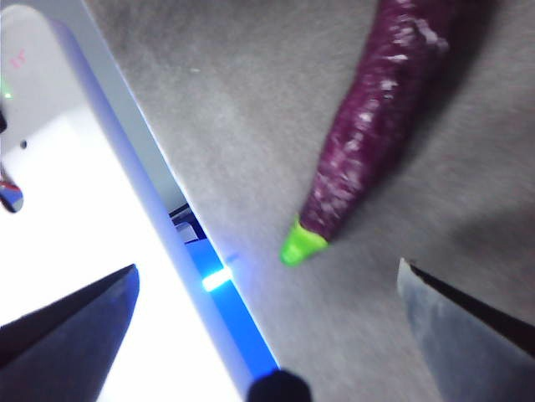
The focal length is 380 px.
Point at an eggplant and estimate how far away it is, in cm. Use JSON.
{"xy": [376, 126], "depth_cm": 16.1}
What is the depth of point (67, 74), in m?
0.24
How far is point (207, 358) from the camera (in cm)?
22.7
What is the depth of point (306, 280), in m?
0.21
